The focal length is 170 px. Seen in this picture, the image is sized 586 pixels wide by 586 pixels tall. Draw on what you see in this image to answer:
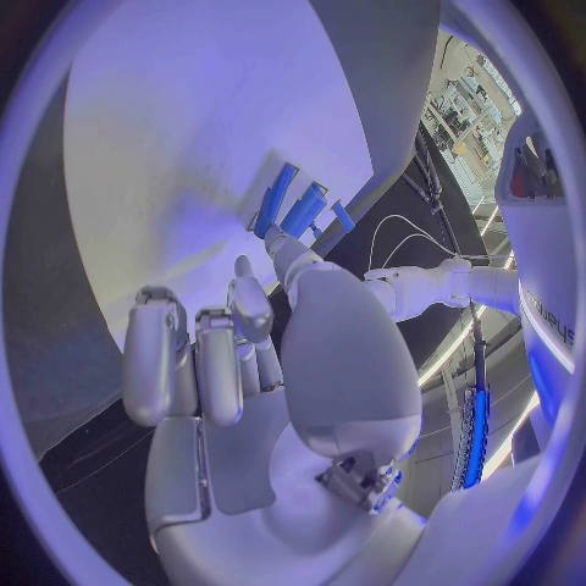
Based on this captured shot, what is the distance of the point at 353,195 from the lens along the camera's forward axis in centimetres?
30.0

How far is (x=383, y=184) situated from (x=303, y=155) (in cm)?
46.8

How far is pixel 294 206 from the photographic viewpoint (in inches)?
5.45

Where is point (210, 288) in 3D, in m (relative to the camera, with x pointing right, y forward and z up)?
(-0.094, 0.189, 0.003)

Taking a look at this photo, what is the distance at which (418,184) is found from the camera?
51.7 cm

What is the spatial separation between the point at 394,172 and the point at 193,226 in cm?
57.3

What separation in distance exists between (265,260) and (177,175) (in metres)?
0.19

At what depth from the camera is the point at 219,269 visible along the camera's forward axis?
171 mm

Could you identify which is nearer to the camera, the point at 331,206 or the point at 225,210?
the point at 225,210

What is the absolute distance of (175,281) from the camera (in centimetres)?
12.6

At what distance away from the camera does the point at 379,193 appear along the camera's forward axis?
479 millimetres

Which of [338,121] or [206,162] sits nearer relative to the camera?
[206,162]

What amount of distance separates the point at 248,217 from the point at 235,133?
0.192ft

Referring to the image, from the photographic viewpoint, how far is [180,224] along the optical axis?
89 mm

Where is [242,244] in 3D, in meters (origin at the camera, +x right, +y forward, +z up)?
(-0.047, 0.168, 0.040)

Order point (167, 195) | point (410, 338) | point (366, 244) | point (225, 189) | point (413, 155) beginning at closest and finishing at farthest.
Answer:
point (167, 195)
point (225, 189)
point (413, 155)
point (366, 244)
point (410, 338)

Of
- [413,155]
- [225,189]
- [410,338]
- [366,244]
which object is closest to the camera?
[225,189]

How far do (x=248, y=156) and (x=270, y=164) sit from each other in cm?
1.8

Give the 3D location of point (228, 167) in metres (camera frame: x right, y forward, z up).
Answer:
(-0.035, 0.086, 0.060)

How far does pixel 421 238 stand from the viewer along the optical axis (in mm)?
561

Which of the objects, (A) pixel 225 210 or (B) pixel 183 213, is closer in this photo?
(B) pixel 183 213

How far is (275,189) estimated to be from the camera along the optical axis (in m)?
0.11
